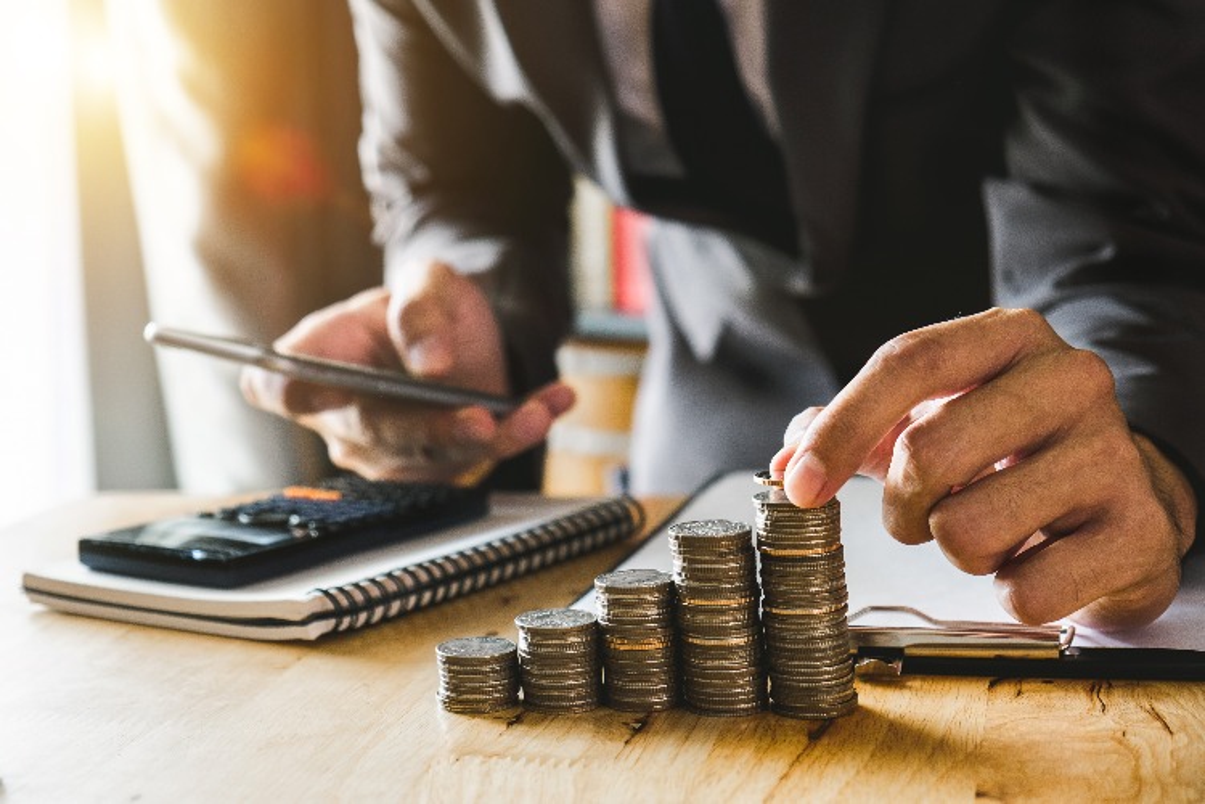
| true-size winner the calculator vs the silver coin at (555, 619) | calculator |
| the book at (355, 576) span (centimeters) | 20.1 |
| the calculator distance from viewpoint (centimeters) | 71.2 |
